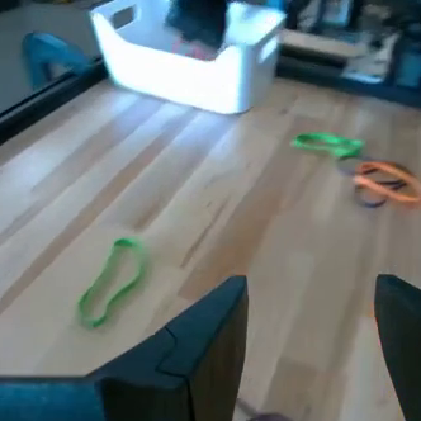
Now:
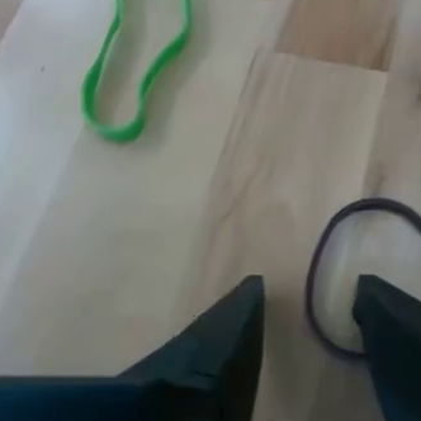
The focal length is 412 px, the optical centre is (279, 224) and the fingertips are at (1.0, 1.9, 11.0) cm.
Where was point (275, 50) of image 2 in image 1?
[177, 294]
